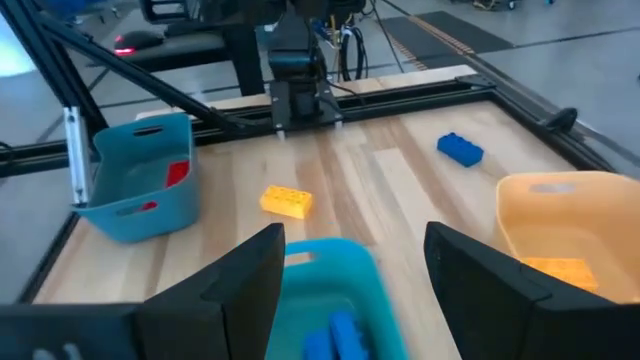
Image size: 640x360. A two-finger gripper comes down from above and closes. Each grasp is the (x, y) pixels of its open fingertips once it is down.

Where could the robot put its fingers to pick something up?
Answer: [[275, 223], [303, 189]]

